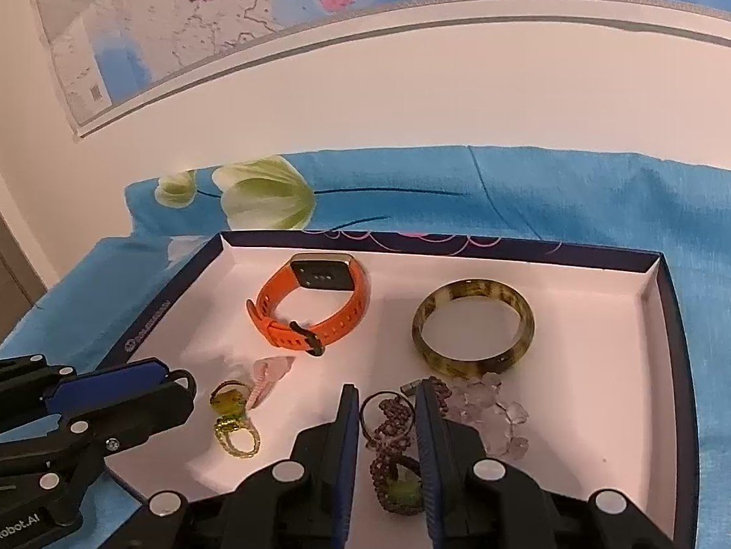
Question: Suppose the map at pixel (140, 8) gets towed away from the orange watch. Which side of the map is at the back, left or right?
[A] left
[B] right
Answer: [B]

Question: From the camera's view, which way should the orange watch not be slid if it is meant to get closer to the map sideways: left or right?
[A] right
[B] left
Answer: [A]

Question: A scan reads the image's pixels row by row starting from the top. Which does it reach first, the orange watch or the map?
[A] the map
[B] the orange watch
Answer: [A]

